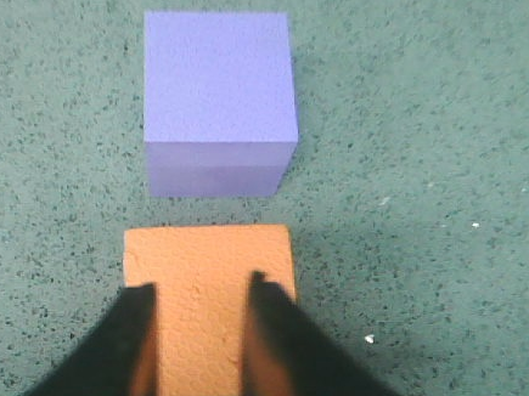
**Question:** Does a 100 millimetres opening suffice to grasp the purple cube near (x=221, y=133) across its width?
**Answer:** Yes.

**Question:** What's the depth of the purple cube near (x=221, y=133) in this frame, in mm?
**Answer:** 233 millimetres.

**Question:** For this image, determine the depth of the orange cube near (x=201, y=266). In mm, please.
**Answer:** 216 millimetres.

